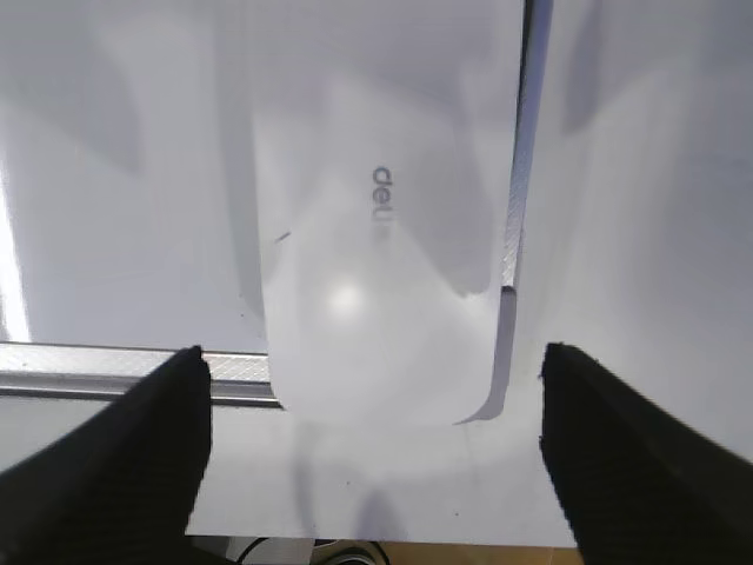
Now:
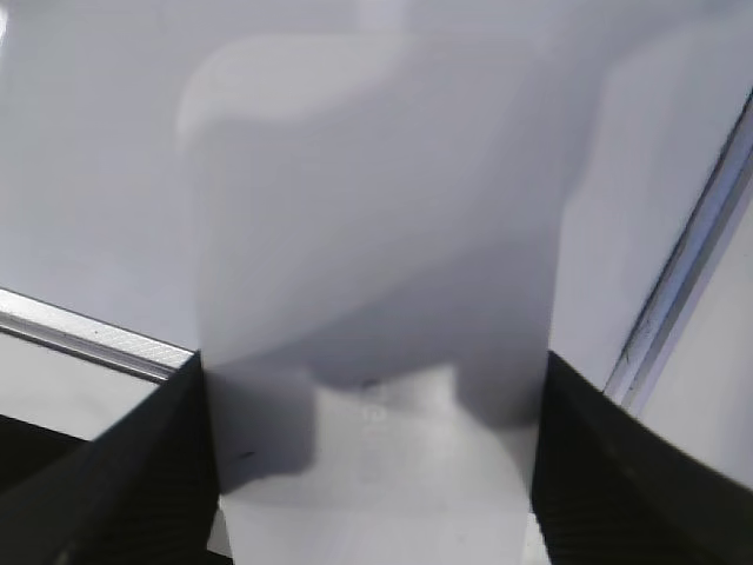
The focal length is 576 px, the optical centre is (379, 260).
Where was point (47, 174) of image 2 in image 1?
out of view
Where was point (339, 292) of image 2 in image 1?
out of view
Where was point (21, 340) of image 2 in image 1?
out of view
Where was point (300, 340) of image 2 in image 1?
out of view
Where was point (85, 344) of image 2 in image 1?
out of view
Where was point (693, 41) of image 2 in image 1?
out of view
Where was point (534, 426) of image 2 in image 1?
on the gripper
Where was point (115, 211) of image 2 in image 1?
out of view
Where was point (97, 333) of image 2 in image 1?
out of view
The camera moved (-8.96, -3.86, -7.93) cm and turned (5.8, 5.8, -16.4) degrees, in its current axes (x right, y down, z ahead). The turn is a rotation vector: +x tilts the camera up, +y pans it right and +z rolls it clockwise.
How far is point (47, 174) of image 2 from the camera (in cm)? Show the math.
Same point in image 1: out of view, so can't triangulate
Estimated depth ≈ 24.1 cm
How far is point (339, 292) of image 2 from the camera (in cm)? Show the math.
Same point in image 1: out of view, so can't triangulate
Estimated depth ≈ 9.8 cm
